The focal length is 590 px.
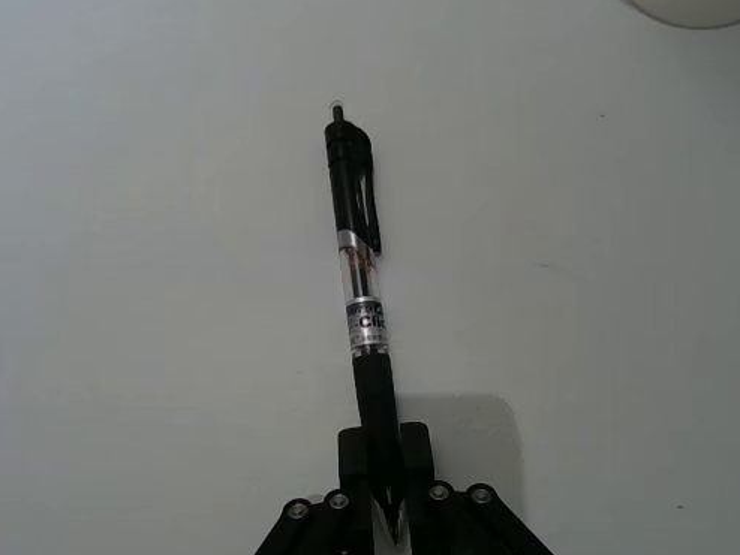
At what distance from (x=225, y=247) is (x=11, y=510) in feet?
0.366

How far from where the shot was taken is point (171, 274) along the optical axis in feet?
0.686

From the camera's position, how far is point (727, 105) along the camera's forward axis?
222mm

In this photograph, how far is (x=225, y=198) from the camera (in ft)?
0.709

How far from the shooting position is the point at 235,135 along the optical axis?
0.222 metres

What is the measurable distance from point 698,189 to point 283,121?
15.4cm

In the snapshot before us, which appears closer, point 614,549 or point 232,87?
point 614,549

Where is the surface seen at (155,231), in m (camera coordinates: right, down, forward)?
(-0.079, -0.017, 0.213)

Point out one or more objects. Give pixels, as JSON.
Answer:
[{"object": "black pen", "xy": [360, 276]}]

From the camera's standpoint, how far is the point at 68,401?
199mm

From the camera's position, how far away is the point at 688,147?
21.8 cm

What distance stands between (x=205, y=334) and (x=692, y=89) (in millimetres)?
203

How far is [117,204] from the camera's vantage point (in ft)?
0.709

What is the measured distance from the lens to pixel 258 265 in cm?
21.0

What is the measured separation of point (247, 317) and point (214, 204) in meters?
0.045

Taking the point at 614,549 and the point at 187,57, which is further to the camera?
the point at 187,57

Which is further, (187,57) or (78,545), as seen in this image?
(187,57)

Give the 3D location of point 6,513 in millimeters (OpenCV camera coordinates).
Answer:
(-119, 78, 191)
